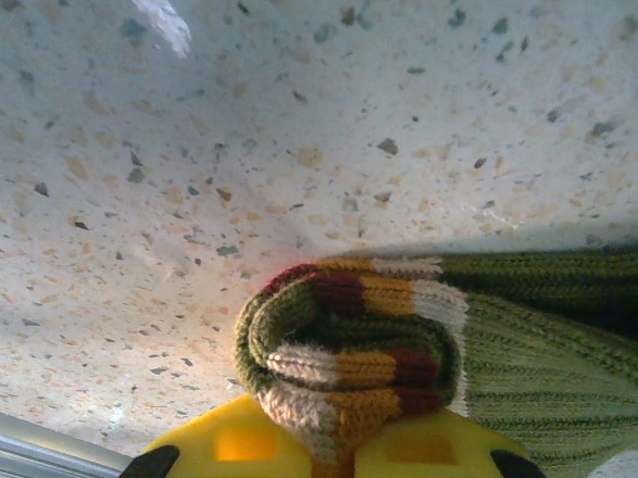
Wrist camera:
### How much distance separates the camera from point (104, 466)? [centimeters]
17.5 cm or so.

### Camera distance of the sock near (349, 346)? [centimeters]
7.5 cm, roughly.

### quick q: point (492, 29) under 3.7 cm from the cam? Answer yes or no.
No

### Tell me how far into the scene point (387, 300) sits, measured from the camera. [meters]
That's 0.076 m.

